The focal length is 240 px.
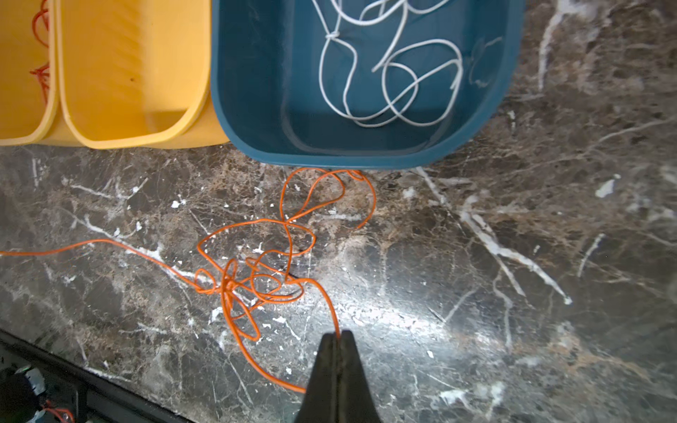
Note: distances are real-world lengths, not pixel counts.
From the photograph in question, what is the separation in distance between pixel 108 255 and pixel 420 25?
1.314ft

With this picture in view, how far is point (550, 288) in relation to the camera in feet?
0.494

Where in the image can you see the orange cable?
(228,289)

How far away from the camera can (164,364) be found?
0.265 meters

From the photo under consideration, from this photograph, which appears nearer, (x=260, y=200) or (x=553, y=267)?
(x=553, y=267)

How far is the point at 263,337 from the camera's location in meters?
0.221

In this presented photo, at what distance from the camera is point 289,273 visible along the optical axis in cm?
21.0

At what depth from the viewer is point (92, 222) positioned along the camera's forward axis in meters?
0.297

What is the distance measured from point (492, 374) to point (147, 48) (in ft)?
1.358

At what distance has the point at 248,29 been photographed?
0.534ft

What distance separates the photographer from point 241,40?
0.519 ft

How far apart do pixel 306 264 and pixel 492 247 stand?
14.1cm

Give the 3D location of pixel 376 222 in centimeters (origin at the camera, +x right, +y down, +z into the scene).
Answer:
(2.9, 1.0, 18.4)

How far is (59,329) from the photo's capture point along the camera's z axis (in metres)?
0.330

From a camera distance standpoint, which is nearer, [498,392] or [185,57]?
[498,392]

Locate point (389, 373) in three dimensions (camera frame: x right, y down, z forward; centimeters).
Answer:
(3.9, 12.0, 18.5)

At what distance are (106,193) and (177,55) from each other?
181mm

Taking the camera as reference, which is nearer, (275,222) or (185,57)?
(275,222)
